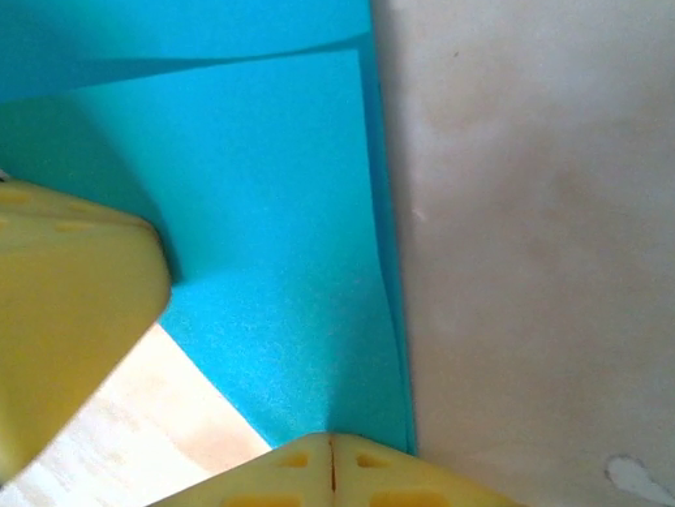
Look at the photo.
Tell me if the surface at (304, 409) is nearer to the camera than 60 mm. nope
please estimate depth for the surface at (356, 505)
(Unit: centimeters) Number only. 6.6
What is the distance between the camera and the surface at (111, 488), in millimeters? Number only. 144
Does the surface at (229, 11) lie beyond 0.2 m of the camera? nope
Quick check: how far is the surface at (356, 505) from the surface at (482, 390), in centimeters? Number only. 2.4
